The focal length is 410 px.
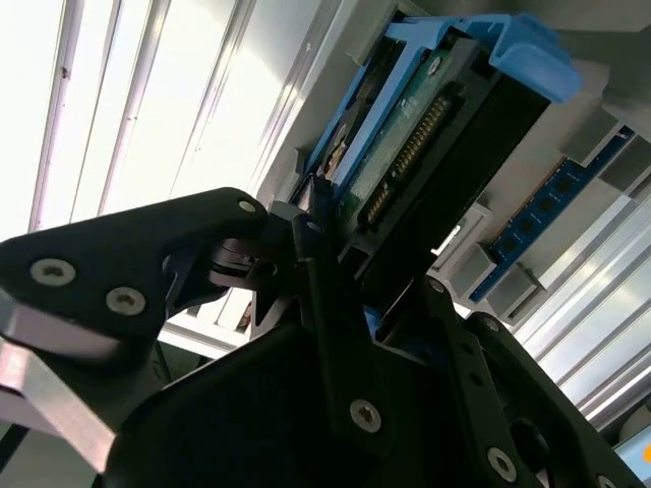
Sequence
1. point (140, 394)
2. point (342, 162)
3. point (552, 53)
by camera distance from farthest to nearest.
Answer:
point (342, 162)
point (552, 53)
point (140, 394)

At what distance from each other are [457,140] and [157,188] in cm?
21.8

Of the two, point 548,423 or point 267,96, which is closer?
point 548,423

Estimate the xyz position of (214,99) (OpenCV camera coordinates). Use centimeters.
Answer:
(-6.4, -8.4, 23.7)

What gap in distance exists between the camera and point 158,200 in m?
0.275

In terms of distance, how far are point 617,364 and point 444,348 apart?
14.00 inches

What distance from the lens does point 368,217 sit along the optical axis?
0.118 m

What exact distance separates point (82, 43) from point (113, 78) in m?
0.022

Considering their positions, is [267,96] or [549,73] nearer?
[549,73]

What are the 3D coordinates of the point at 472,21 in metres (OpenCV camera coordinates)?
(0.041, -0.061, 0.110)

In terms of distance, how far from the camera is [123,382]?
6.4cm

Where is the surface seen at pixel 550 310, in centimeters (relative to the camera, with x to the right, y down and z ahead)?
(18.2, 5.5, 32.0)

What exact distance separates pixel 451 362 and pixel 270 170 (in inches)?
7.60

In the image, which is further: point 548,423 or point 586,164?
point 586,164

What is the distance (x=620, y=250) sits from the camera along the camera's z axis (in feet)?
0.961

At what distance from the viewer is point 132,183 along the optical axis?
262mm

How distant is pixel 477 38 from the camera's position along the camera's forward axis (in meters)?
0.106

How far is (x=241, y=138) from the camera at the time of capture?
0.815 feet

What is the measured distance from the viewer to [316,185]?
6.21 inches

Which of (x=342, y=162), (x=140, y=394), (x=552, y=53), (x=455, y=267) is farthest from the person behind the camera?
(x=455, y=267)

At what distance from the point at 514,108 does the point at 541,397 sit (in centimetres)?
7.0

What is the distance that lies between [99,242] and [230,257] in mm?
36

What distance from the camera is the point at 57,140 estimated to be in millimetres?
248
